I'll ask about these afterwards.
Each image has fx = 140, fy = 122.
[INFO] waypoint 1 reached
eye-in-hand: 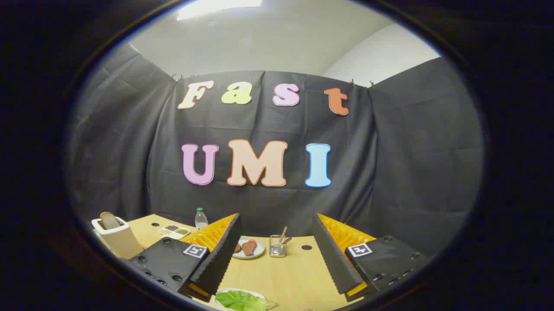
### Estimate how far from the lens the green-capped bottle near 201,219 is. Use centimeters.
53.8 centimetres

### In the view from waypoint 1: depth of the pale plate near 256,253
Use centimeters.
50.7 centimetres

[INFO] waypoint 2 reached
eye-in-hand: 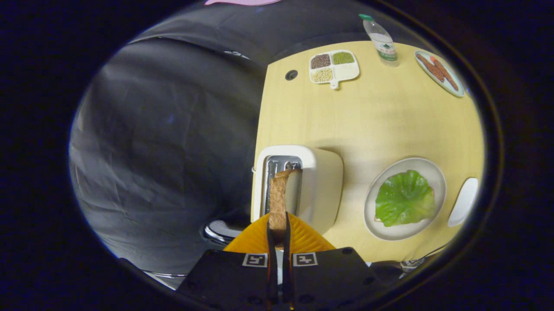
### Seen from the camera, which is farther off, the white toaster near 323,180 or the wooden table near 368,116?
the wooden table

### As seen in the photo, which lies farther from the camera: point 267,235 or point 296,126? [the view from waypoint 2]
point 296,126

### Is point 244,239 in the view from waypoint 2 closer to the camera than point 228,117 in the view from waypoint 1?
yes

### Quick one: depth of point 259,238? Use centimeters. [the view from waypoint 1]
68.4 centimetres

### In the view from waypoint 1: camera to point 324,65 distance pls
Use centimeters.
184.3 centimetres

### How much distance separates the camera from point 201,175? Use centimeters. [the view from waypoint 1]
82.1 centimetres

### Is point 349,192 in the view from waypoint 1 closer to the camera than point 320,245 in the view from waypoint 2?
no

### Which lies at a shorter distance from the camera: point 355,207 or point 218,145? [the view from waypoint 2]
point 355,207

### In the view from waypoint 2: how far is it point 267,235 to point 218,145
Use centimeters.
61.0 centimetres

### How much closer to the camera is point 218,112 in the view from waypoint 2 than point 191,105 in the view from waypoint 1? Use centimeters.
29.0 centimetres

